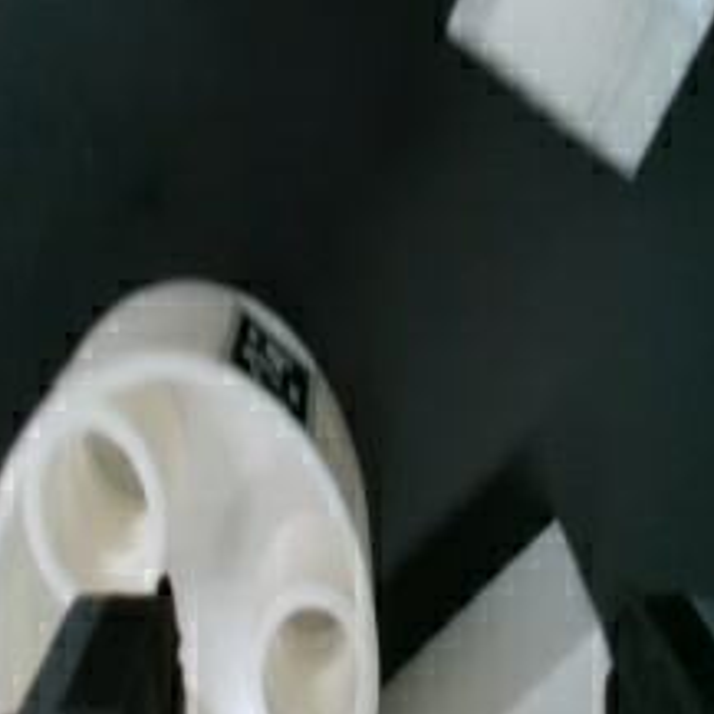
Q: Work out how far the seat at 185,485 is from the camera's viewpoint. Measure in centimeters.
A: roughly 14.5 centimeters
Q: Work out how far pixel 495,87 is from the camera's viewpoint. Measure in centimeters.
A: roughly 13.3 centimeters
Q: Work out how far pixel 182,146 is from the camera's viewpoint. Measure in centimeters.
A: roughly 13.4 centimeters
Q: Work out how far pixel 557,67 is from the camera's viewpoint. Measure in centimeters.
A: roughly 9.8 centimeters
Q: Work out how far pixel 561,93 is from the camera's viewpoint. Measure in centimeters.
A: roughly 10.0 centimeters
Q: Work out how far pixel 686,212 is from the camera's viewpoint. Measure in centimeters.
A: roughly 14.2 centimeters
